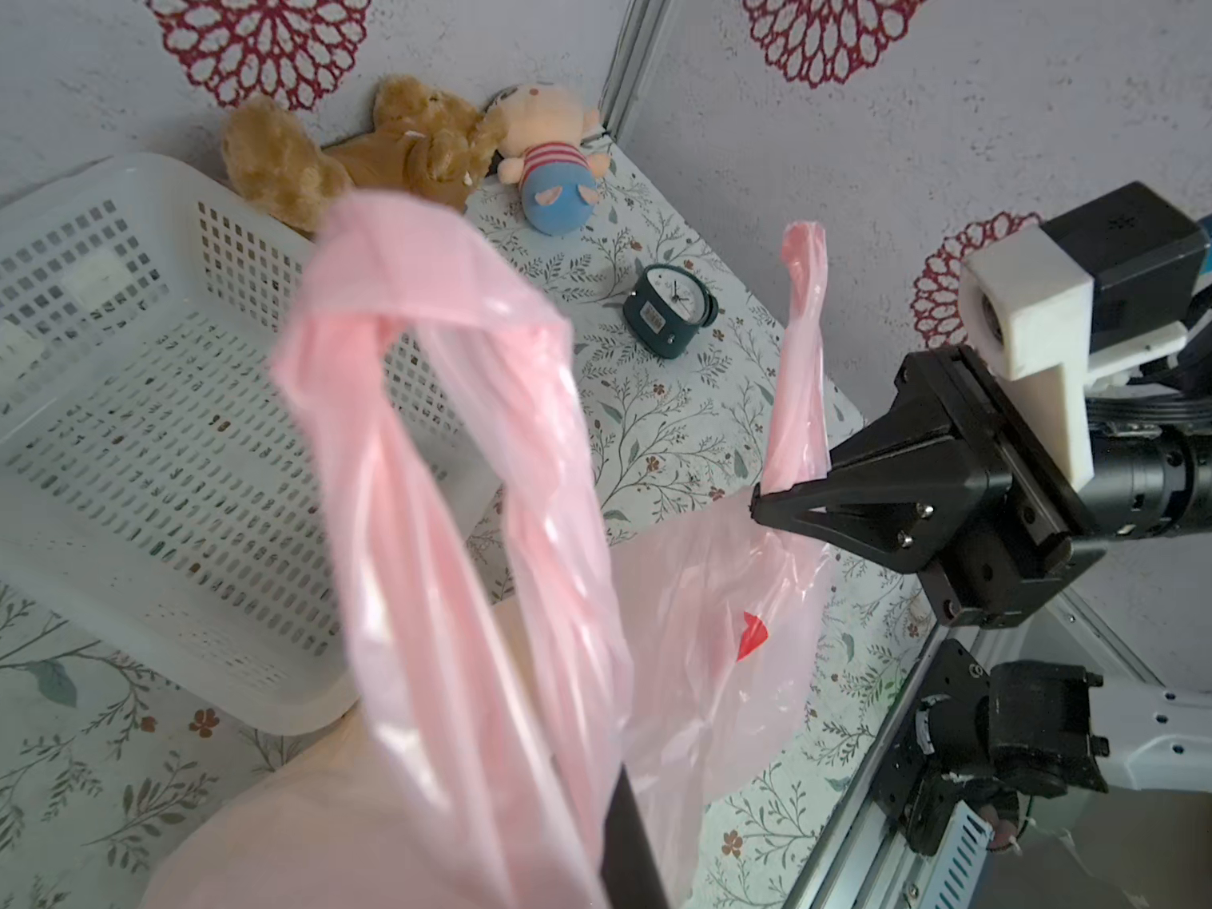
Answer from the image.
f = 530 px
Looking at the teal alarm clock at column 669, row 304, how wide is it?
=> 9.5 cm wide.
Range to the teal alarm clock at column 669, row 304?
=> It's roughly 57.4 cm from the lens.
